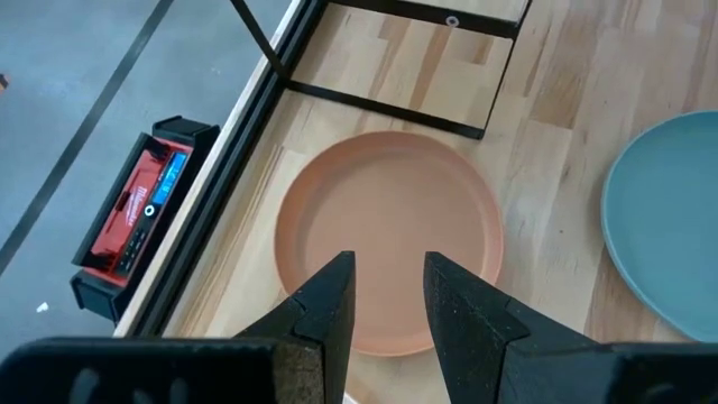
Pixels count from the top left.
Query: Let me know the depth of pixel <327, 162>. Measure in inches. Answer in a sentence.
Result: In camera coordinates, pixel <327, 162> has a depth of 13.0 in.
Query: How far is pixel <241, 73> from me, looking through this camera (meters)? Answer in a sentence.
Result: The z-distance from the camera to pixel <241, 73> is 1.476 m.
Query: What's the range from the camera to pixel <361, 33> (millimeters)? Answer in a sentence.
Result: Looking through the camera, pixel <361, 33> is about 387 mm away.
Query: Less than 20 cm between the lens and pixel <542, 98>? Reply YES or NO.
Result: NO
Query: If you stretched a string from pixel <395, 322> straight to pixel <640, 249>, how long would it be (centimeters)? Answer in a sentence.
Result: Measured point to point, pixel <395, 322> and pixel <640, 249> are 19.7 cm apart.
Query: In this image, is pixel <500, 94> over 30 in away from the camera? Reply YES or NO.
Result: NO
